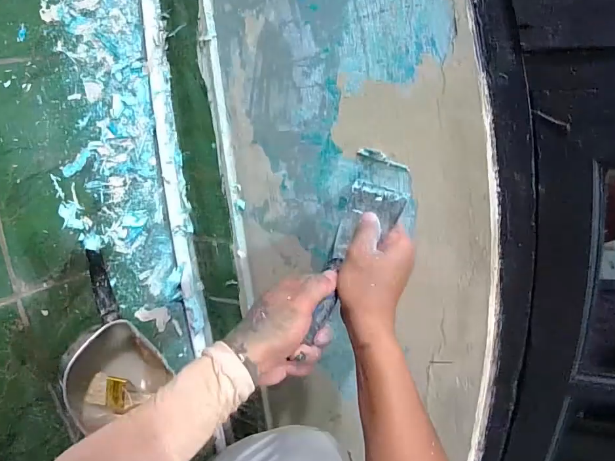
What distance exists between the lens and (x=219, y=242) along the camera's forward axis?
615 millimetres

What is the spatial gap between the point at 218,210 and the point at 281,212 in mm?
122

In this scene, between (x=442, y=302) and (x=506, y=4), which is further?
(x=442, y=302)

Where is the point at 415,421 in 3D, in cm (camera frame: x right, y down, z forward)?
(10.2, 17.2, 33.1)

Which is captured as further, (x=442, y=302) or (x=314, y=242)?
(x=314, y=242)

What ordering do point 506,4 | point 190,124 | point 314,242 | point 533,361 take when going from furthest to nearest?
point 190,124 > point 314,242 > point 533,361 > point 506,4

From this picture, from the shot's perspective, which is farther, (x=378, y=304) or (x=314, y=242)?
(x=314, y=242)

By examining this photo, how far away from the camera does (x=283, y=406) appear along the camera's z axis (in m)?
0.631

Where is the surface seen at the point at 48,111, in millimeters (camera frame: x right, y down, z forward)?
(-338, -164, 439)

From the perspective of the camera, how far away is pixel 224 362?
0.306m

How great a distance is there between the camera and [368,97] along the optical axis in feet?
1.349

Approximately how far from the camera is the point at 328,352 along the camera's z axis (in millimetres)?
544

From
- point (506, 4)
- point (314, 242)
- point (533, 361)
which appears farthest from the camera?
point (314, 242)

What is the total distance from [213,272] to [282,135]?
0.263m

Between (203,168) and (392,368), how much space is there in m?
0.408

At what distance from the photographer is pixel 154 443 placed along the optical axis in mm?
261

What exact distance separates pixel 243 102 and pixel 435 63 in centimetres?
26.7

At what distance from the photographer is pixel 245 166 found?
54.8 cm

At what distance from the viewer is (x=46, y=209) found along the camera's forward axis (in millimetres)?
450

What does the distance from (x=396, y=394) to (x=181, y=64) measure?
21.51 inches

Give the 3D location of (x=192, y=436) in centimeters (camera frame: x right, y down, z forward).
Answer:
(-9.0, 16.7, 28.8)

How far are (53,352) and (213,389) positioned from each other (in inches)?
12.57

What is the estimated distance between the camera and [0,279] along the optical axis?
40.1 cm
